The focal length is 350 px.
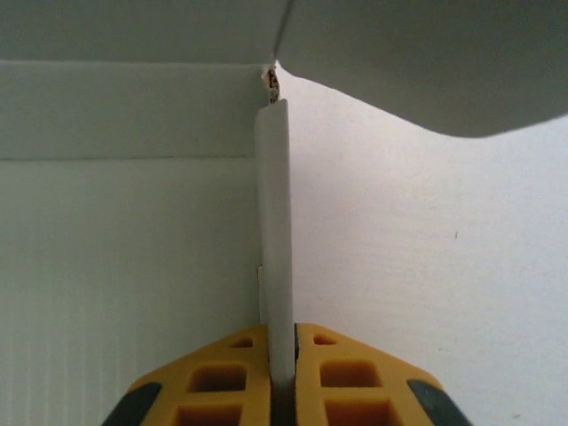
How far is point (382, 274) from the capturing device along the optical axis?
10.1cm

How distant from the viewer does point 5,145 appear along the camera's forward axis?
101 millimetres

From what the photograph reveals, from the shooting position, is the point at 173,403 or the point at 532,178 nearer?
the point at 173,403

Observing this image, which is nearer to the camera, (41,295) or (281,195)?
(281,195)

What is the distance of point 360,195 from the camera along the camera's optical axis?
10.4 centimetres

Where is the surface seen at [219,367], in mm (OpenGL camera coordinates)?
(-14, -32, -71)

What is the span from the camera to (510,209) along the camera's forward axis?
10.3cm

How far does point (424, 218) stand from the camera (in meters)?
0.103

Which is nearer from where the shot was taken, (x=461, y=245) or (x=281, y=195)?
(x=281, y=195)

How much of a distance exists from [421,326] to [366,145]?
0.183ft

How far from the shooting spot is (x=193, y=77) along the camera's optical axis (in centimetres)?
9.6

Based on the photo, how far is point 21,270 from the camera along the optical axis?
0.339 feet

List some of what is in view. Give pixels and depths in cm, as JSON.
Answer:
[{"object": "upright card panel", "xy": [273, 223], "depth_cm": 6.3}]

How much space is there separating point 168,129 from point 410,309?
88 mm

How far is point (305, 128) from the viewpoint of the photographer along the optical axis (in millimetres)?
106

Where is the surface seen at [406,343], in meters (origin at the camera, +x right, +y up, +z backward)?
(0.035, -0.038, -0.099)

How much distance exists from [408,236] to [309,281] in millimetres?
32

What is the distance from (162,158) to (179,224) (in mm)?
21
